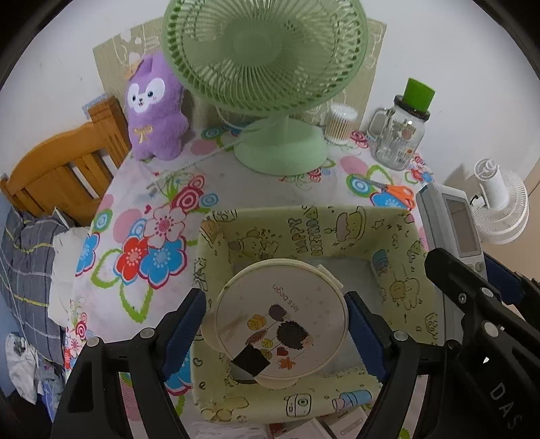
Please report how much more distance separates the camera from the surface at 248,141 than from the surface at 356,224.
Approximately 15.6 cm.
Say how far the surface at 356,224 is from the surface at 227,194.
Approximately 19.5 cm.
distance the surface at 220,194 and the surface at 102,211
Approximately 23.7 cm.
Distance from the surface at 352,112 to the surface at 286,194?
Approximately 22.3 cm.
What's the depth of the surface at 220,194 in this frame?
Approximately 30.2 cm.
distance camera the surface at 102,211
Approximately 28.5 cm.
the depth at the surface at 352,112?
Approximately 32.6 cm.
